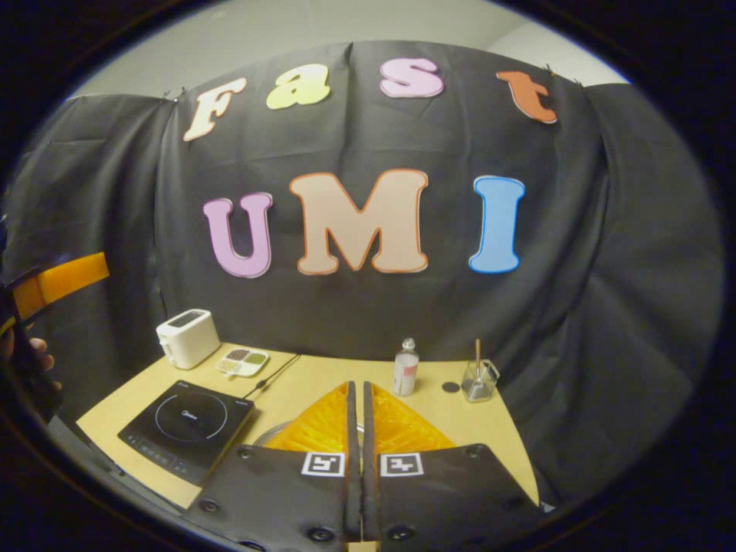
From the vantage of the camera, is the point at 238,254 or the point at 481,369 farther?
the point at 238,254

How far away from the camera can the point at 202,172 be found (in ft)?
2.087

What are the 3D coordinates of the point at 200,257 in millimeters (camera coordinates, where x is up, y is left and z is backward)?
(80, 593, -727)

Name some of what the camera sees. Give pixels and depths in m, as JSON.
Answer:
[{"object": "cooktop", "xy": [188, 429], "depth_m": 0.331}]

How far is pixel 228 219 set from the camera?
679 mm

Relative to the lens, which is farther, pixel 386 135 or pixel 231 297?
pixel 231 297

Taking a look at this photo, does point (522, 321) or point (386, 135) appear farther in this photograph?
point (522, 321)

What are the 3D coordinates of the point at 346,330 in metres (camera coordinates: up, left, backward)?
(-0.192, 0.065, -0.754)

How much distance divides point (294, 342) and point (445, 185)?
0.728 m

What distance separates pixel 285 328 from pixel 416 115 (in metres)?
0.851

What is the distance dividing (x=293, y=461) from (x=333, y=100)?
0.817 m

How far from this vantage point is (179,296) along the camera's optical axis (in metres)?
0.792

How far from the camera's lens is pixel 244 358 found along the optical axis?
2.388 ft

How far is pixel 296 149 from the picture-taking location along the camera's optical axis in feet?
1.952

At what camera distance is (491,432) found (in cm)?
42.1

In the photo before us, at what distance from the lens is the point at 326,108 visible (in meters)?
0.552

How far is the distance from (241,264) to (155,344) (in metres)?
0.636

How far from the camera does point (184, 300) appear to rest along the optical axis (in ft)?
2.610
